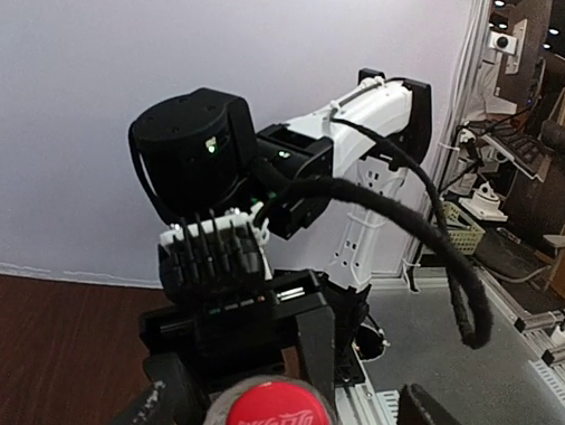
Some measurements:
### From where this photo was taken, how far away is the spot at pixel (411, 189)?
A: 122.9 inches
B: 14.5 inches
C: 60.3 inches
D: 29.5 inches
D

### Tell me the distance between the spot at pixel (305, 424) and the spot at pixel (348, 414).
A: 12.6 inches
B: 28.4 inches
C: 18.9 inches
C

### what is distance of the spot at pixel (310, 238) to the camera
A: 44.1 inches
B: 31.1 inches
B

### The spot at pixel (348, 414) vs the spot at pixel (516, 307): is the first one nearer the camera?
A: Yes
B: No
A

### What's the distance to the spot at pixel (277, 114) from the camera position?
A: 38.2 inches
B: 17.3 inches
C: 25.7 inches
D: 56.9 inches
C

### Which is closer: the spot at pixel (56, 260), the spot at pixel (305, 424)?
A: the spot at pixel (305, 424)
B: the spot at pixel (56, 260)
A

